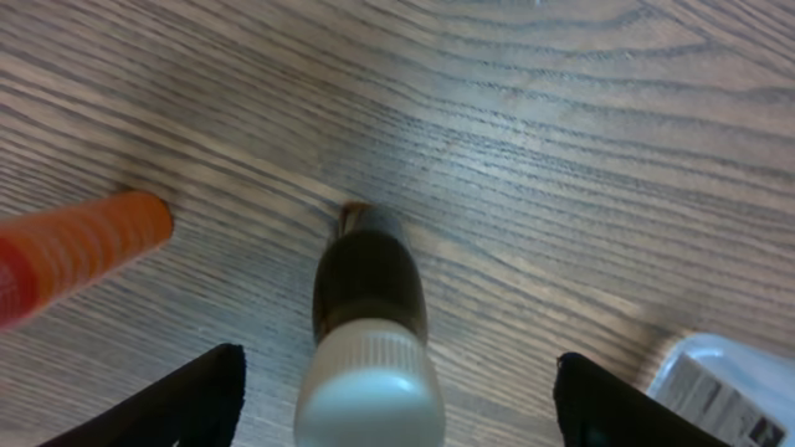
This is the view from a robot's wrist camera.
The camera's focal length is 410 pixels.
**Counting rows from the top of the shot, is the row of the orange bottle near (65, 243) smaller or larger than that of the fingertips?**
smaller

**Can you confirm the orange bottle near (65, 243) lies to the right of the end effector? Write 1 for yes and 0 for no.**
0

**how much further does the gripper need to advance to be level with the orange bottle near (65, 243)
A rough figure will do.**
3 cm

